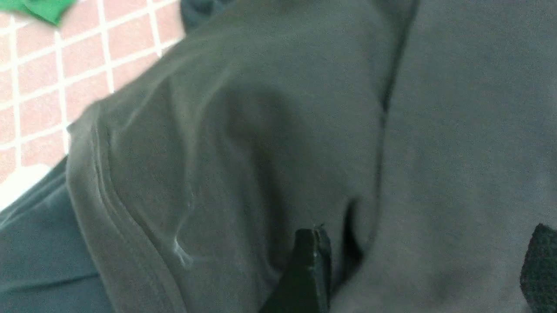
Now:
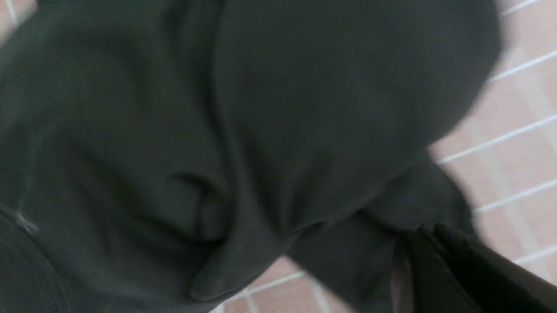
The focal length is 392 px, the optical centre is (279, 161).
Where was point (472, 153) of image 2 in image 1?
out of view
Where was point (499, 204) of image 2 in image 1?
out of view
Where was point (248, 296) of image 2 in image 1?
out of view
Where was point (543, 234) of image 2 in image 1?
out of view
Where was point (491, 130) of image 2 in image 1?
out of view
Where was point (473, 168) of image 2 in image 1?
out of view
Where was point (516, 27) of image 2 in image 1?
out of view
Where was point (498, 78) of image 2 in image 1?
out of view
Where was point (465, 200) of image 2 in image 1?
out of view
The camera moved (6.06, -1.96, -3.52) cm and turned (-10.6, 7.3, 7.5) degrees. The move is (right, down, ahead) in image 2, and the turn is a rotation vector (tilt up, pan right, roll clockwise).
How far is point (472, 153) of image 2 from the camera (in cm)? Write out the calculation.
In image 1: out of view, so can't triangulate
Depth by eye ≈ 26.8 cm
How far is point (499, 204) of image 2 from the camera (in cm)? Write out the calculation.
In image 1: out of view, so can't triangulate
Depth by eye ≈ 26.4 cm
